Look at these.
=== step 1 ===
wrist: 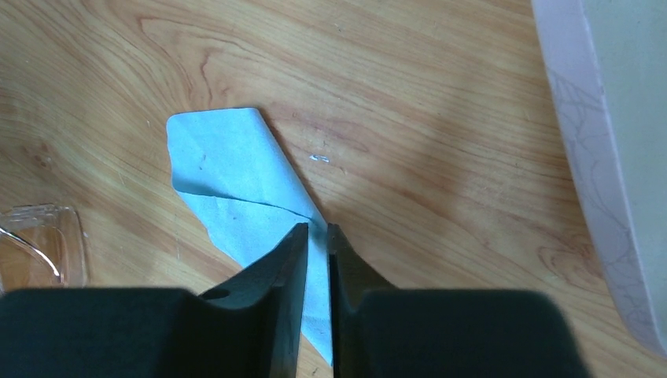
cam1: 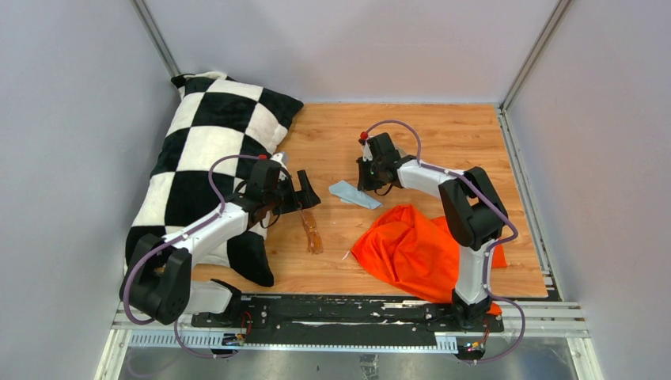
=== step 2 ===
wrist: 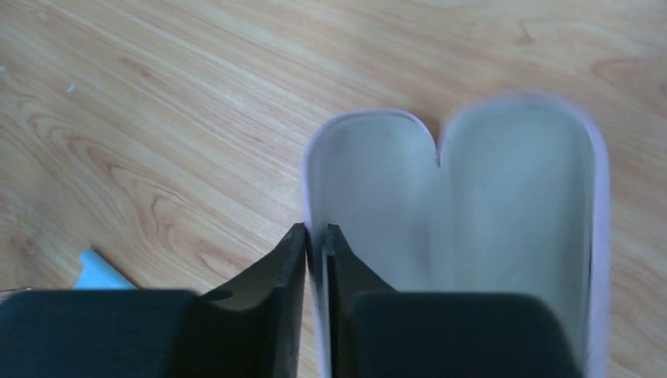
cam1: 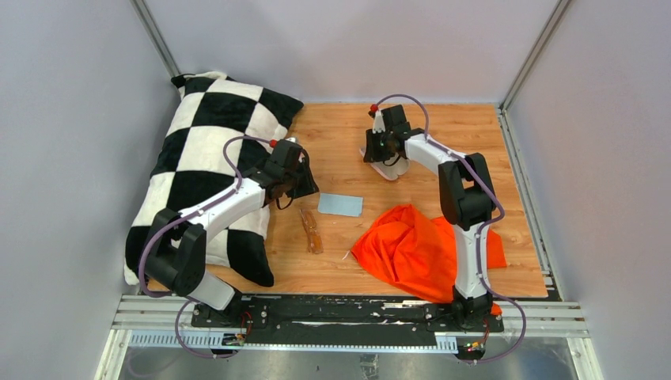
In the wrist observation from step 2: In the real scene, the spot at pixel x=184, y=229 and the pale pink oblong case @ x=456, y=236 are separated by 16 cm, point to point.
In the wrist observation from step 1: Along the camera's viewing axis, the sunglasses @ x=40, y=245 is 22 cm out.
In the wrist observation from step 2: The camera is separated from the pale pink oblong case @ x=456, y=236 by 16 cm.
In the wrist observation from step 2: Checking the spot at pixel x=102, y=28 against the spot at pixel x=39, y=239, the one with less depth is the spot at pixel x=102, y=28.
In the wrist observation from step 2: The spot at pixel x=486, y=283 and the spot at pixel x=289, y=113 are 13 cm apart.
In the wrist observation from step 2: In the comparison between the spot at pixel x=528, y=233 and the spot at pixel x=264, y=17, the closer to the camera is the spot at pixel x=528, y=233.
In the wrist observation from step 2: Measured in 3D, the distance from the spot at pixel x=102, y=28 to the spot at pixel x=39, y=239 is 17 cm.
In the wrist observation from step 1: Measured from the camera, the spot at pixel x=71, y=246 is 22 cm away.
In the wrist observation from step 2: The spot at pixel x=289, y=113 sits 18 cm from the camera.
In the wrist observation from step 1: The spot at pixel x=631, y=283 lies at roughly 9 cm from the camera.
